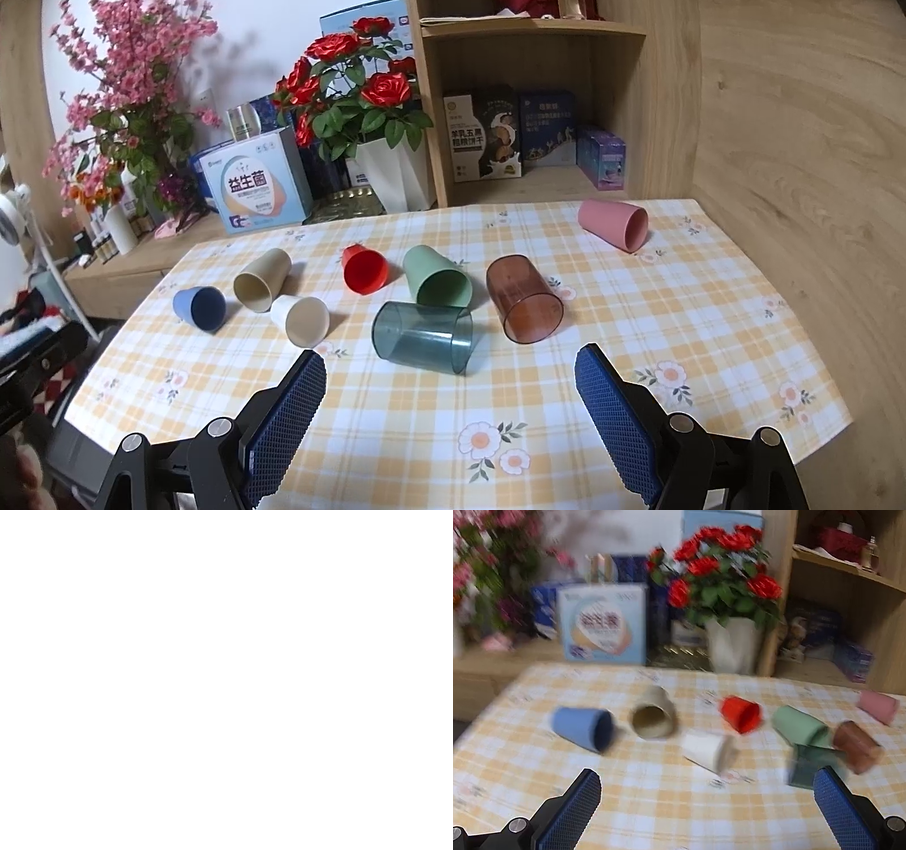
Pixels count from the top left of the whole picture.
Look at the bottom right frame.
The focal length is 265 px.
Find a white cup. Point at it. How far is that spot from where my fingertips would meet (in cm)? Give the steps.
Where the fingertips would meet: pixel (705, 762), depth: about 13.1 cm
White cup: pixel (710, 751), depth: about 38.4 cm
Ahead = object depth - fingertip depth = 38.4 - 13.1 = 25.3 cm
Right of the fingertips: about 0.5 cm
Down from the fingertips: about 5.1 cm
Total distance = sqrt(ahead^2 + right^2 + down^2) = sqrt(25.3^2 + 0.5^2 + 5.1^2) = 25.8 cm
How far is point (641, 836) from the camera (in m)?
0.298
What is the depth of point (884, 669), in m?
0.734
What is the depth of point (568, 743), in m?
0.426
